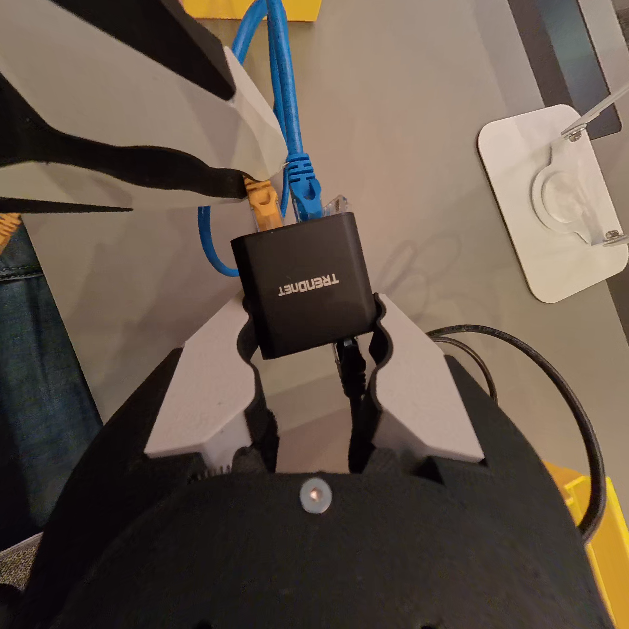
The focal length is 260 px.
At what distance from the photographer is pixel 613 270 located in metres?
0.34

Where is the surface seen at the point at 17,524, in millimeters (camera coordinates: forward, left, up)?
(212, 238, -168)

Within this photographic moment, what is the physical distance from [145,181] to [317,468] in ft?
0.84

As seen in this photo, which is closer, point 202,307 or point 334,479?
point 334,479

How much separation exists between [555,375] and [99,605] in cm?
39.4

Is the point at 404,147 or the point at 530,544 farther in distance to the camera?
the point at 404,147

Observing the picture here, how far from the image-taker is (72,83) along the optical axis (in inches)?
1.98

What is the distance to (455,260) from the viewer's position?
295 mm

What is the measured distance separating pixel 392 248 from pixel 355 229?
7.37 inches

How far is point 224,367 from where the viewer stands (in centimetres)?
8.3

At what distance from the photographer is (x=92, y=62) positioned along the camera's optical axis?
4.8 centimetres

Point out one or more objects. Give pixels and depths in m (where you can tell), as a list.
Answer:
- black cable (352, 371)
- clear holder (551, 204)
- clear plug (336, 204)
- black switch (302, 282): 0.106 m
- blue plug (306, 190): 0.109 m
- grey table (425, 102): 0.300 m

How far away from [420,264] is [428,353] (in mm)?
222

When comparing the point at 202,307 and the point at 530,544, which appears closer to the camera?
the point at 530,544

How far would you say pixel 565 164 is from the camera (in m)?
0.33

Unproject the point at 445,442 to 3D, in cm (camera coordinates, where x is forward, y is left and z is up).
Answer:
(6.3, -3.1, -3.1)

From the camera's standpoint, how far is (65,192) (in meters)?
0.08

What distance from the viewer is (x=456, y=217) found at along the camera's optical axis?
0.981ft
